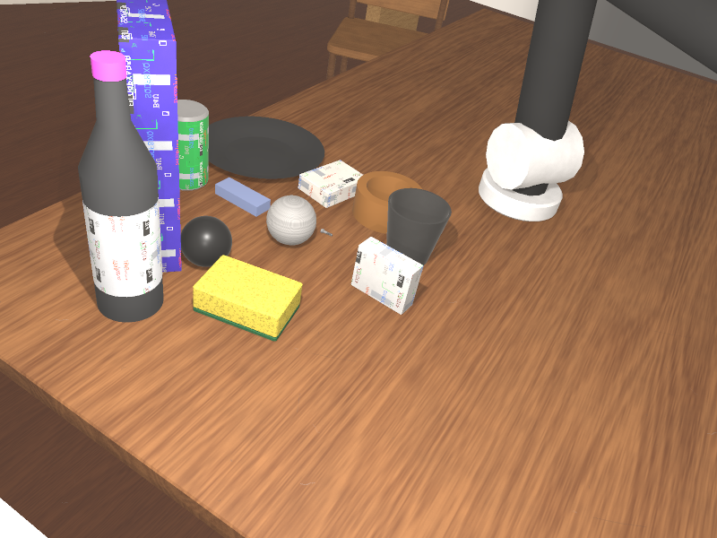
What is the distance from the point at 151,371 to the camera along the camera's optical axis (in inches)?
26.56

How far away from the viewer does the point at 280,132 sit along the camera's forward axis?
44.32 inches

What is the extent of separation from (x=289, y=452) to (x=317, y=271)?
0.959ft

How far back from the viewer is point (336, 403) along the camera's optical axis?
26.80 inches

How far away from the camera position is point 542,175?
39.32 inches

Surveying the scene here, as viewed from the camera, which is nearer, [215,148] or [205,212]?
[205,212]

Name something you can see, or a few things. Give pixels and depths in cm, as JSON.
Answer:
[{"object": "box", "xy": [386, 274], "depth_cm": 79.3}, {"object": "ball", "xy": [205, 240], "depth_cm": 77.8}, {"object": "block", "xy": [242, 196], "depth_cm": 93.4}, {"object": "can", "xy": [193, 144], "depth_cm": 90.4}]

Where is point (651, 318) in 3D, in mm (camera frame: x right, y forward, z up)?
(419, 889, -71)

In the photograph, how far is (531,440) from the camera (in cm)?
68.4

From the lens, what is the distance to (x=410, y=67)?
1.514 meters

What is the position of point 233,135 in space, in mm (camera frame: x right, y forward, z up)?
(-221, 1095, 235)

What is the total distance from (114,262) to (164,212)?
0.335 feet

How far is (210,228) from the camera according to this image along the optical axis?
784mm

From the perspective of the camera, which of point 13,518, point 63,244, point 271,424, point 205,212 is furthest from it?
point 205,212

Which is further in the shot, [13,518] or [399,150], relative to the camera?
[399,150]

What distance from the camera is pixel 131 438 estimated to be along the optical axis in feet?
1.993

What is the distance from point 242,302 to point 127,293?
127mm

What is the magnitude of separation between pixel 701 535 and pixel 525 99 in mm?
646
